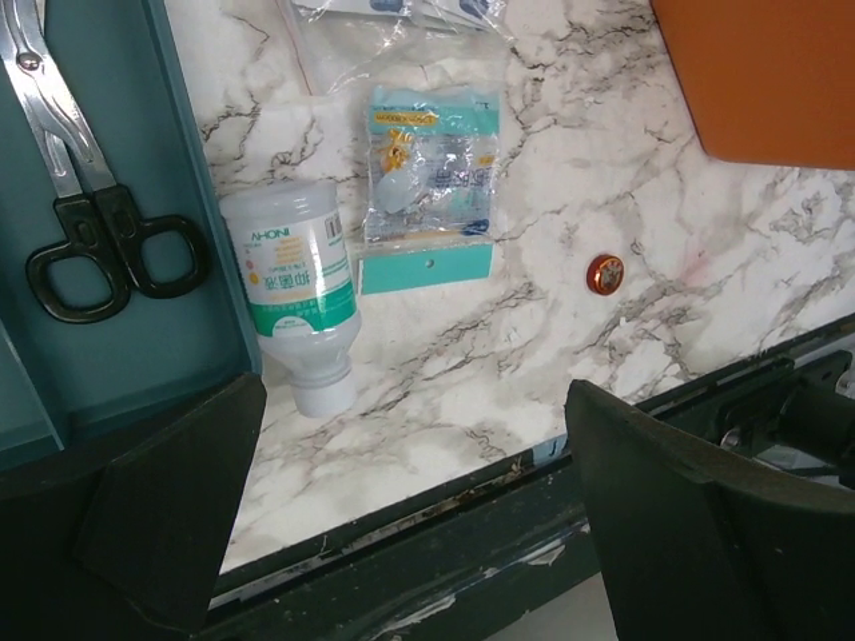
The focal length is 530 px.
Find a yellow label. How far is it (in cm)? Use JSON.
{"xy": [414, 119], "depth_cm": 22.9}
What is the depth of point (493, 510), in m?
0.360
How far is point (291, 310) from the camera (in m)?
0.204
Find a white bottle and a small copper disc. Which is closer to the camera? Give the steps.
White bottle: at (283, 223), depth ≈ 19.1 cm
Small copper disc: at (607, 270), depth ≈ 32.7 cm
Depths: 19.1 < 32.7
Answer: white bottle
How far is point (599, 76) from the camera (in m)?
0.288
